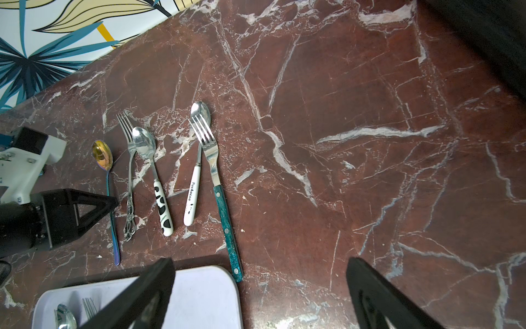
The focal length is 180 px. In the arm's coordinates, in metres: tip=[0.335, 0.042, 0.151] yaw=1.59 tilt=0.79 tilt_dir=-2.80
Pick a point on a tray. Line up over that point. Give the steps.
Tray: pixel (205, 293)
Going straight down, the gripper lands at: (294, 238)
Gap right in the image ≈ -0.118 m
Gap up in the image ≈ -0.067 m
Image right, in the arm's axes = (cos(yaw), sin(yaw)) = (cos(1.59), sin(1.59)) = (-0.019, 1.000)
Image up, in the arm's axes = (-sin(yaw), cos(yaw)) = (-1.000, -0.019)
Move = gap right × image right + gap up × image up = -0.118 × (-0.019, 1.000) + (-0.067) × (-1.000, -0.019) = (0.069, -0.117) m
Target = tip + move = (0.335, 0.042) + (0.069, -0.117) = (0.404, -0.075) m
Length of the move = √(0.069² + (-0.117)²) = 0.136 m
Lined up before the move (within 0.02 m)? 0.136 ≥ 0.02, so no
